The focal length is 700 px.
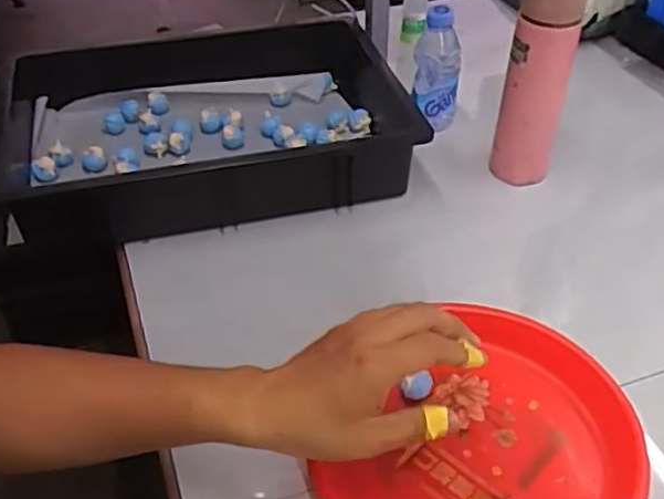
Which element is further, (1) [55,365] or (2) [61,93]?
(2) [61,93]

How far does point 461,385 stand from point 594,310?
0.538 feet

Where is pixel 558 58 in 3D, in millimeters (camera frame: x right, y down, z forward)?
(229, -193, 707)

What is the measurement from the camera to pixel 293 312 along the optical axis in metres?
0.714

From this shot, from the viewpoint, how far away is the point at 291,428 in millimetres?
442

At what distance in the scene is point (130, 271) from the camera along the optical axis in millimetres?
714

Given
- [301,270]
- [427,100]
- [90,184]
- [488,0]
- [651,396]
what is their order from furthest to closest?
[488,0] → [427,100] → [301,270] → [90,184] → [651,396]

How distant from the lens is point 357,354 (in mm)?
443

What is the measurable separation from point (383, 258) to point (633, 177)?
12.85 inches

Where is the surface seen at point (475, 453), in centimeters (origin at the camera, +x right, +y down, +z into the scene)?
(11.3, 16.1, 54.8)

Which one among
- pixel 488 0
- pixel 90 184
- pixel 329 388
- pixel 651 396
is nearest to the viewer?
pixel 329 388

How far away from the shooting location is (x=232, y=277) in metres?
0.727

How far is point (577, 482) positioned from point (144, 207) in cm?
46.5

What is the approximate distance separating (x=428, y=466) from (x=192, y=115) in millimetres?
559

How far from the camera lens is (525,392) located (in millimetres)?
583

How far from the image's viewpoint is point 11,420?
462mm

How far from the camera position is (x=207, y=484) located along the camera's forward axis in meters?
0.520

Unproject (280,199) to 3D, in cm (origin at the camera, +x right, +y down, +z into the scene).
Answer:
(-5.5, -5.3, 73.7)

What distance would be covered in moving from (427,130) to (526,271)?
17.6 cm

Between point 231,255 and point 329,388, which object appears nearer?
point 329,388

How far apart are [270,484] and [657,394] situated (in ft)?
1.110

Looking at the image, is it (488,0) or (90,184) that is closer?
(90,184)

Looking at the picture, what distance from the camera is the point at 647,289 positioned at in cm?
67.5
